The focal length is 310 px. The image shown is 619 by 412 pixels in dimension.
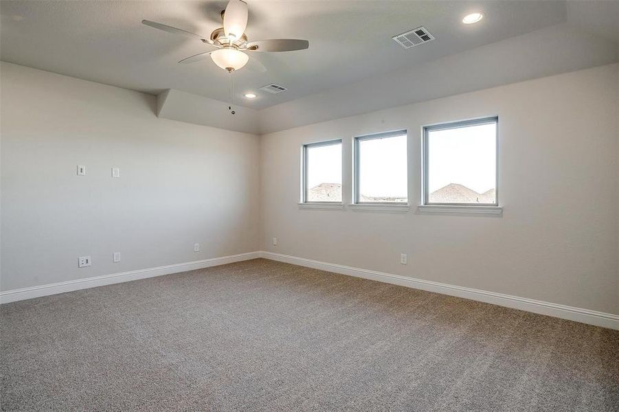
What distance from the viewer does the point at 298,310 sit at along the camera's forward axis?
332 centimetres

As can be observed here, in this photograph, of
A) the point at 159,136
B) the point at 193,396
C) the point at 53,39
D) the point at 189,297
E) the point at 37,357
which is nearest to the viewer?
the point at 193,396

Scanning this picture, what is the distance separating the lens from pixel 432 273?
397 centimetres

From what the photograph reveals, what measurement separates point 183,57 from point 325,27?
5.35ft

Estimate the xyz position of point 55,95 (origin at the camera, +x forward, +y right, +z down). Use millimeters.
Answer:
(3857, -3111, -1353)

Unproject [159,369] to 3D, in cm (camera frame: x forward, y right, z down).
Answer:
(217, -103, 113)

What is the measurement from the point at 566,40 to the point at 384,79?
1748 millimetres

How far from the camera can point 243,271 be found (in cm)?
502

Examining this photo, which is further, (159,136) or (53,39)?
(159,136)

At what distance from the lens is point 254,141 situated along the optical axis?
6.12 m

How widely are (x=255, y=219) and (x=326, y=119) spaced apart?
2.39 meters

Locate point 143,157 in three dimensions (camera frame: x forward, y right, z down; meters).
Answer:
(4.63, -2.45, -0.71)

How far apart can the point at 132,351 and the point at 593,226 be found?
13.6ft

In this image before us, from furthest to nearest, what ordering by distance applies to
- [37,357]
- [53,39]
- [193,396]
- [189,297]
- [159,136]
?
[159,136]
[189,297]
[53,39]
[37,357]
[193,396]

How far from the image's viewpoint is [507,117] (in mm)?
3398

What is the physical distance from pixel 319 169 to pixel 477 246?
2.77m

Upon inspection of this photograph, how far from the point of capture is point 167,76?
391 cm

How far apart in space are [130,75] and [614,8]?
4.65 m

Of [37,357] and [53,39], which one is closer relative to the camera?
[37,357]

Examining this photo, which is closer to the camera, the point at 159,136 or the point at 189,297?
the point at 189,297

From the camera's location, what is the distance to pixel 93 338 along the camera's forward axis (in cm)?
263

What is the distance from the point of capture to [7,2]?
2.39m

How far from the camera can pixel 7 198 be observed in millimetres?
3553
